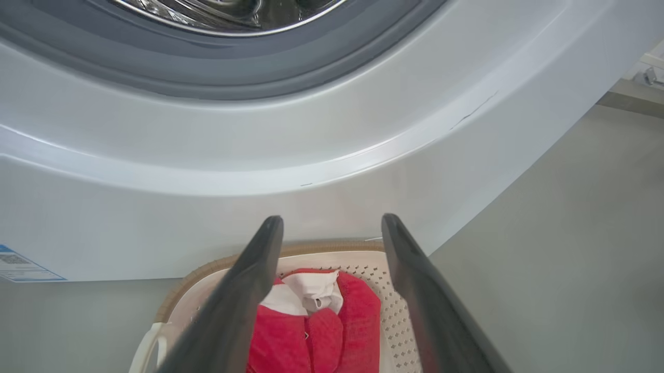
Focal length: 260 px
**Which is nearer in depth, point column 391, row 338 or point column 408, row 33?**
The closer one is point column 408, row 33.

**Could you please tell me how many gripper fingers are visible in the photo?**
Two gripper fingers

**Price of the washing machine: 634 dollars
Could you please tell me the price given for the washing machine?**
634 dollars

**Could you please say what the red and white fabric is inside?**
The red and white fabric is inside a pale basket with small holes.

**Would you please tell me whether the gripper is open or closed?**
The gripper is open.

